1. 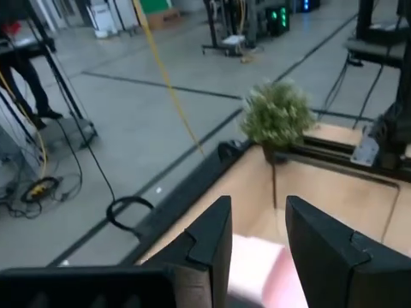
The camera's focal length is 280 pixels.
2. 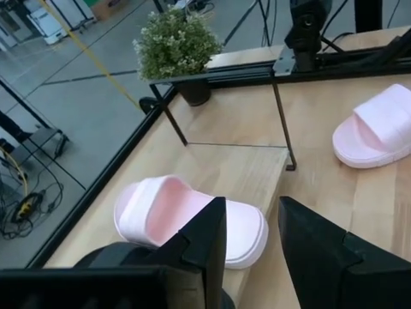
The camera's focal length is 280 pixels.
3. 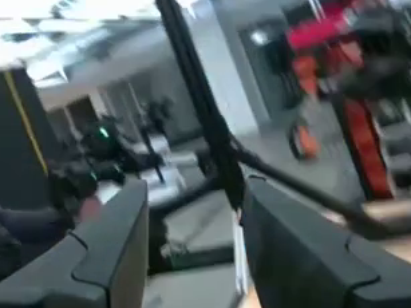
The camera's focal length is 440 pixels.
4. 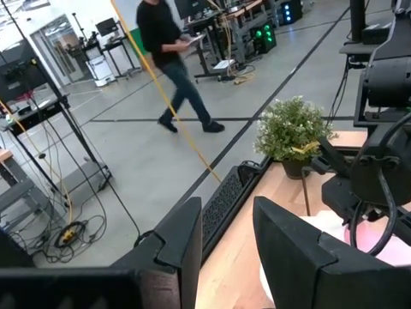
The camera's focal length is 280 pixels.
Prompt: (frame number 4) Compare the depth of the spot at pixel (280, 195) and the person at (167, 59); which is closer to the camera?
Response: The spot at pixel (280, 195)

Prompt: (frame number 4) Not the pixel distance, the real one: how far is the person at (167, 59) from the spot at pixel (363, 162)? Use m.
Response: About 2.79 m

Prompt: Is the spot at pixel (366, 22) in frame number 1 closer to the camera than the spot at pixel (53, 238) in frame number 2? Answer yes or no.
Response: No

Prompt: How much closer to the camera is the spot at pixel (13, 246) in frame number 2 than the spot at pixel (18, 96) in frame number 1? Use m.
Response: 0.54 m

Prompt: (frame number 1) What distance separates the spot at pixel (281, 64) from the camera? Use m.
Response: About 3.77 m

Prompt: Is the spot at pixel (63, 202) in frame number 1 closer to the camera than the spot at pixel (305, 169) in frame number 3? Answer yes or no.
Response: Yes

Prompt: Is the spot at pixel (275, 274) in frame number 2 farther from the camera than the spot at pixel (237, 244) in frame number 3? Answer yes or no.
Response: No

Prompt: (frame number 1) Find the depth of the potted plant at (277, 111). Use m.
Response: About 0.60 m

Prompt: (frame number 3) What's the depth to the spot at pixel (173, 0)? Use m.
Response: About 0.81 m

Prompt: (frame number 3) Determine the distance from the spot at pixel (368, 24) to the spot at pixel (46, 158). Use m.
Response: About 2.13 m

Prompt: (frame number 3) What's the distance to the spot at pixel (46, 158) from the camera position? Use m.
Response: About 2.43 m

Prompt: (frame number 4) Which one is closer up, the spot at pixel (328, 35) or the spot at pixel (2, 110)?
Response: The spot at pixel (2, 110)

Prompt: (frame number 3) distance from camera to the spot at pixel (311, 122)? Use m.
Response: About 3.02 m

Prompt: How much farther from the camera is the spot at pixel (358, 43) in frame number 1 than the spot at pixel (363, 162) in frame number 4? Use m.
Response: 0.70 m

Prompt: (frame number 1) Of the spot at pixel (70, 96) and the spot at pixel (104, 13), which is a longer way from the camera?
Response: The spot at pixel (104, 13)

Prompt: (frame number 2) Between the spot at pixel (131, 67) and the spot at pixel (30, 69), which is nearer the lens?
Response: The spot at pixel (131, 67)

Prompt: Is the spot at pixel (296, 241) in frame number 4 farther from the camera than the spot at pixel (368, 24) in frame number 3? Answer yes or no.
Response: No

